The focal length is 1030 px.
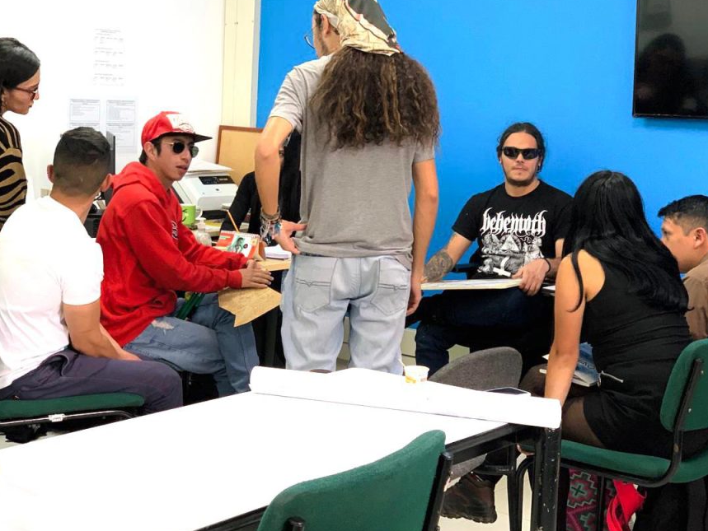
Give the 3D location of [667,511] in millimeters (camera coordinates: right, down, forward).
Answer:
(924, 727, 3046)

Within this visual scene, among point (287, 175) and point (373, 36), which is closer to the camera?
point (373, 36)

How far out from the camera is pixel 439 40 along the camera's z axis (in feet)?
17.2

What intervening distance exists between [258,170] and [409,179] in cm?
43

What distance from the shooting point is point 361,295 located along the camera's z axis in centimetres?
294

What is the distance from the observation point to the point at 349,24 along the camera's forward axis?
2812 mm

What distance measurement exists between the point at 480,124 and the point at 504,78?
26 centimetres

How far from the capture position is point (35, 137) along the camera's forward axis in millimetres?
5110

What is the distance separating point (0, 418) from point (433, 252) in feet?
9.36

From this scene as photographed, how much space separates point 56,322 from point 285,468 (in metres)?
1.37

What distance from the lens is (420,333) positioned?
4345 mm

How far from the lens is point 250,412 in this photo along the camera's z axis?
7.06 feet

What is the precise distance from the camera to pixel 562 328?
9.72ft

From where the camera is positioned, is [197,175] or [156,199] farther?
[197,175]

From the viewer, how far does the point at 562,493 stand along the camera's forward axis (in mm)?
3062

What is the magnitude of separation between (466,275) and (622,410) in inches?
78.8

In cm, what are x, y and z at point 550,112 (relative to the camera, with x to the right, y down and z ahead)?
(93, -73, 487)

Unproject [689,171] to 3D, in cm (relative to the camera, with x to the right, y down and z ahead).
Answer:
(145, -41, 447)

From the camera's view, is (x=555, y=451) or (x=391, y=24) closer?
(x=555, y=451)

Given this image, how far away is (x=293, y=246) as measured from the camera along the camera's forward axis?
293 centimetres

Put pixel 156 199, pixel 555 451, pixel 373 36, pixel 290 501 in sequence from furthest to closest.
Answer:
pixel 156 199 → pixel 373 36 → pixel 555 451 → pixel 290 501

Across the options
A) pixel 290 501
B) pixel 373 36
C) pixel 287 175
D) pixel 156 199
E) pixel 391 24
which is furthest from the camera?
pixel 391 24

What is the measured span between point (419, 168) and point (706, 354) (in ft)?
3.09
